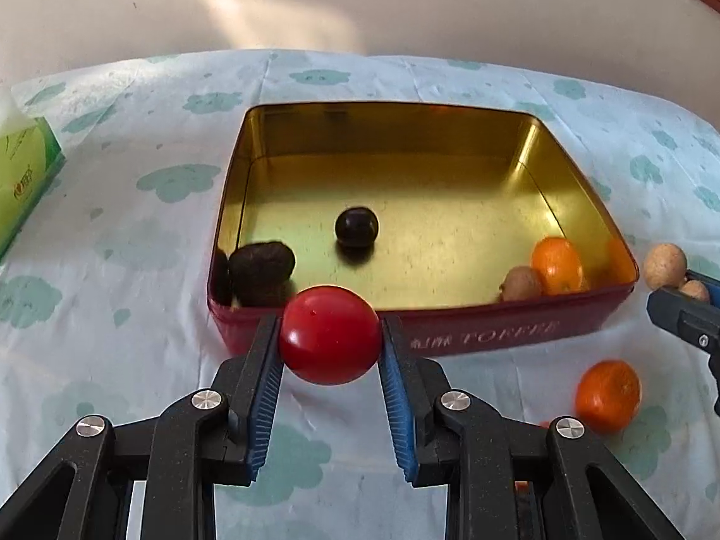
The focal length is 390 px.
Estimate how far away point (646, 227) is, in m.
0.260
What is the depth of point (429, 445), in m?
0.066
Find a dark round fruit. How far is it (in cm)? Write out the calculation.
Location: (356, 228)
Endpoints: (335, 227), (378, 227)
Size in pixels = 378 - 335 = 43 px
Real size ~ 2.6 cm
Depth = focal length * real size / size in pixels = 390 * 2.6 / 43 = 23.6 cm
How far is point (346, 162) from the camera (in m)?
0.306
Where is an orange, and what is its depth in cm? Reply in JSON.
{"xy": [556, 263], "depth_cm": 20.3}
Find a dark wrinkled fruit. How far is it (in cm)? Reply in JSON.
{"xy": [262, 269], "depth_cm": 20.2}
